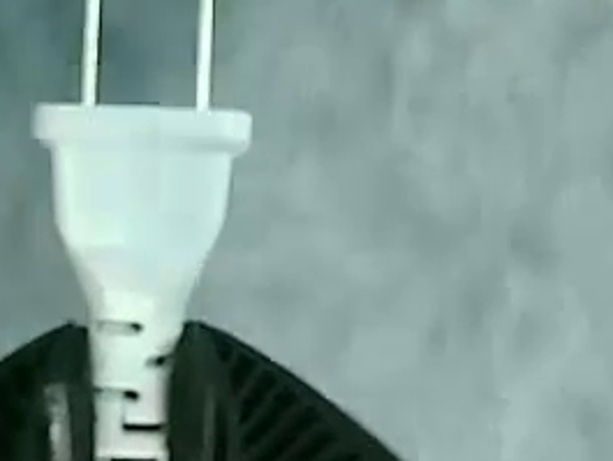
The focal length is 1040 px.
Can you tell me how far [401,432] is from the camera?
172 millimetres

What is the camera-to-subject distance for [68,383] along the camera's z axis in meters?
0.111

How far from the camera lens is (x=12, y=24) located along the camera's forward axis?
0.137m

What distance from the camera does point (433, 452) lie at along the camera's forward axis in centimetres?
17.4

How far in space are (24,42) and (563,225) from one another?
0.082m

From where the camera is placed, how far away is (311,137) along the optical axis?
14.8 cm

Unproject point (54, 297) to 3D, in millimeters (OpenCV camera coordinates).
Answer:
(-38, 10, 156)

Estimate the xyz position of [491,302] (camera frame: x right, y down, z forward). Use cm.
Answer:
(2.8, 1.1, 16.2)

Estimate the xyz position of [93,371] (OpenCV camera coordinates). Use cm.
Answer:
(-2.4, 1.6, 12.0)

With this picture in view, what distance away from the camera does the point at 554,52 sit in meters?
0.146

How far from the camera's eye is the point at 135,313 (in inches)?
4.67

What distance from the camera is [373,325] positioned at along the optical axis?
0.532 ft

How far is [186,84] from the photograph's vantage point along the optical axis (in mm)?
143

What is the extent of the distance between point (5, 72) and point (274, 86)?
1.47 inches

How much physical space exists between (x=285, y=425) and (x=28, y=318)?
0.064 meters

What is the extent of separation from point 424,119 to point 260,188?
0.025m
